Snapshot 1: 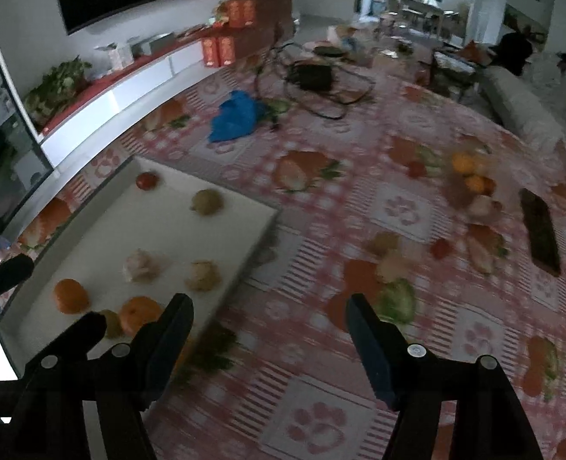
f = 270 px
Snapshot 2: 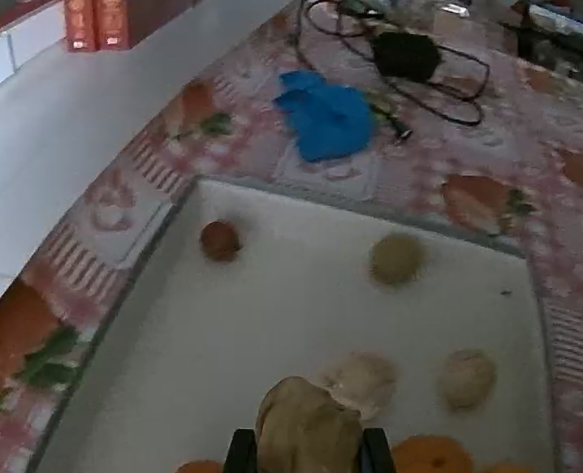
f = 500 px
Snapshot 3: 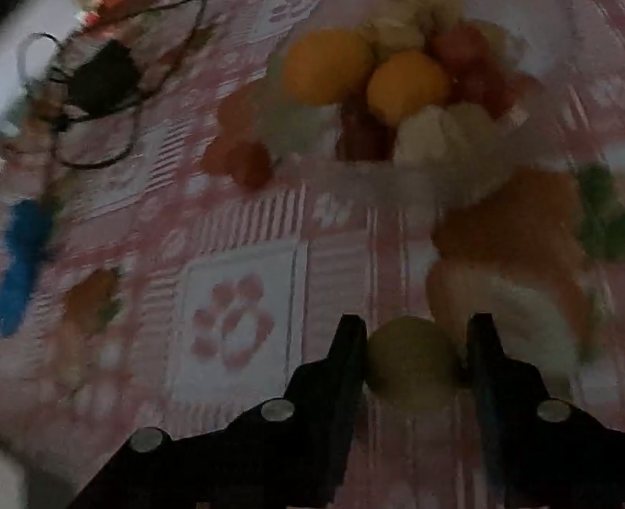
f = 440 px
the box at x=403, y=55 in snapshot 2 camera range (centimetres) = 52.2
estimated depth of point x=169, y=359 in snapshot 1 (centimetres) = 7.8
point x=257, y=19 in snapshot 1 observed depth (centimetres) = 178.4
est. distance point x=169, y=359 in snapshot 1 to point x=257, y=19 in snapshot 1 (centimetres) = 255.1
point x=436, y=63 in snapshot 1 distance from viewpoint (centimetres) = 69.4
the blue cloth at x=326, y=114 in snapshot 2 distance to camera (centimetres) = 41.9
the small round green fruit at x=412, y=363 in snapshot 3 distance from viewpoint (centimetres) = 11.2
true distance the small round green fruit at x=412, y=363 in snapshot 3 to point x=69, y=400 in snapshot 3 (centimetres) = 22.0
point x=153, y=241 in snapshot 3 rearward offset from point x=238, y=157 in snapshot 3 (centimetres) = 3.6
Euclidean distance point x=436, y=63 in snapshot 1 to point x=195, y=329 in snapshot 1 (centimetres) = 104.6
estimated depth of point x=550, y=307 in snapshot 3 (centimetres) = 12.3
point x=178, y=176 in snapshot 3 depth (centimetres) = 25.8
